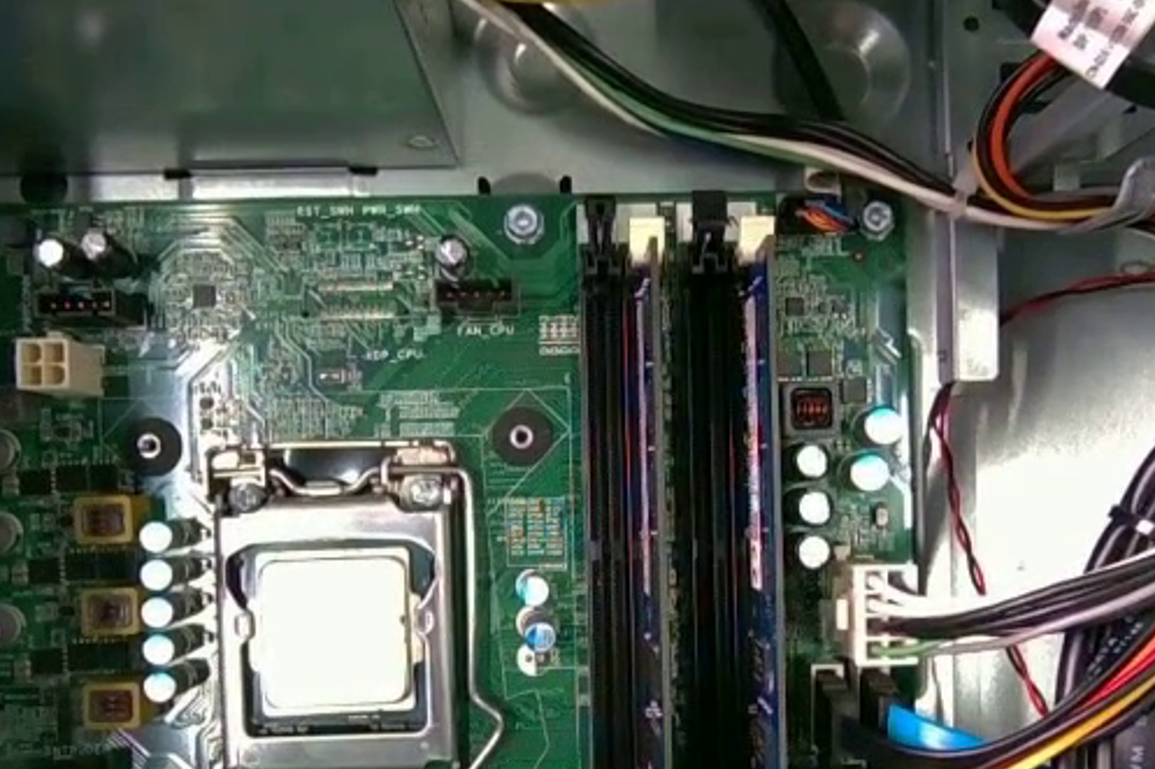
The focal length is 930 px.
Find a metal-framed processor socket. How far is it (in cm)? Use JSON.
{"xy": [333, 637], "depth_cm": 18.2}
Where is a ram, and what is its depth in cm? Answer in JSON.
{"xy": [758, 521], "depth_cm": 17.2}
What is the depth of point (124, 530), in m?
0.180
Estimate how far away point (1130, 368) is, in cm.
21.0
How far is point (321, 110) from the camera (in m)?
0.166
